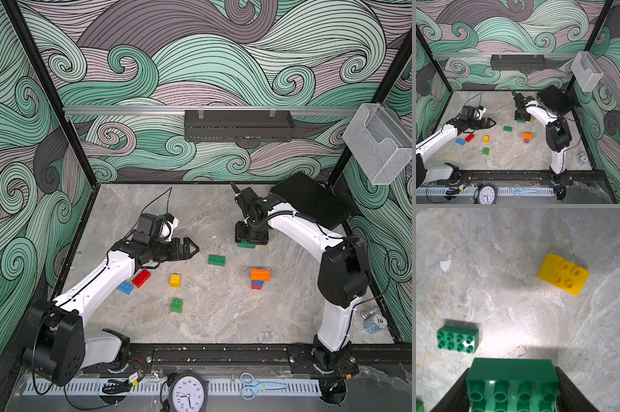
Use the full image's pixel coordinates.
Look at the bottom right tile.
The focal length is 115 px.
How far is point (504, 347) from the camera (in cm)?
20.7
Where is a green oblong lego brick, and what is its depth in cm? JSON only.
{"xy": [512, 384], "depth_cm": 7.7}
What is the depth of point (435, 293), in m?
0.190
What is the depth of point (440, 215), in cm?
15.8
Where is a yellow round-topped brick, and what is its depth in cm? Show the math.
Location: (563, 274)
Edge pixels: (542, 263), (583, 284)
Span in the image = √((583 - 542)² + (284 - 263)²) = 46 px
True span ≈ 6.0 cm
Distance from the camera = focal length × true span / span in the image = 115 × 6.0 / 46 = 15.0 cm
